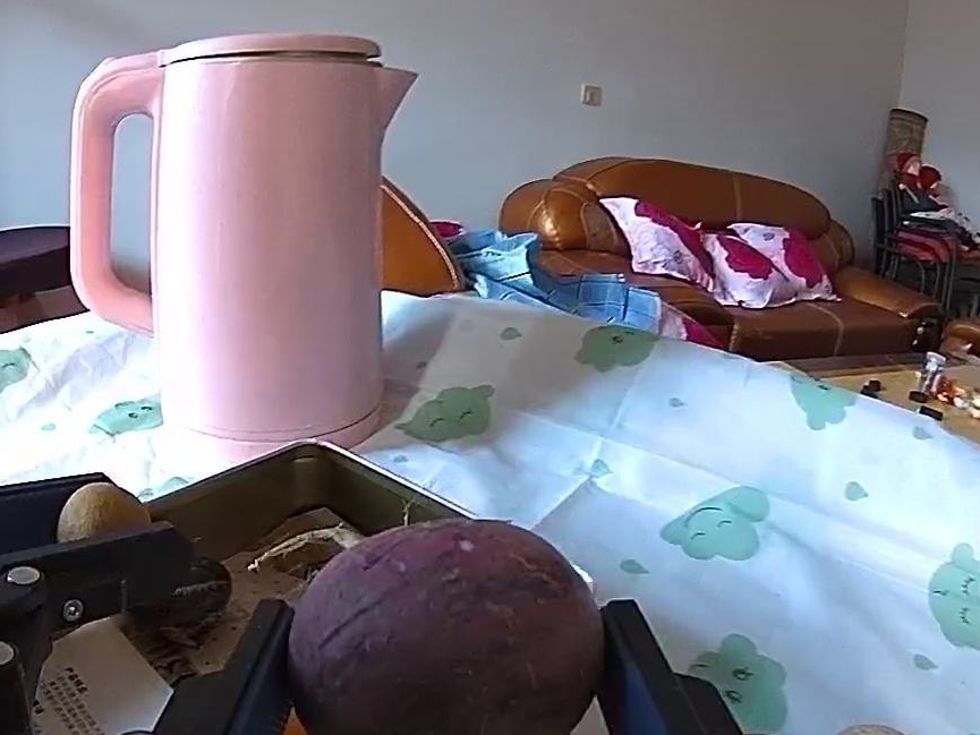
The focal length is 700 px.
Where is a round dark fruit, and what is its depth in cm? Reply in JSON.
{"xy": [445, 657], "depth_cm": 9.0}
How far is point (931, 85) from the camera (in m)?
3.176
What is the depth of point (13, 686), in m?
0.092
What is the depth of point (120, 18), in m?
1.844
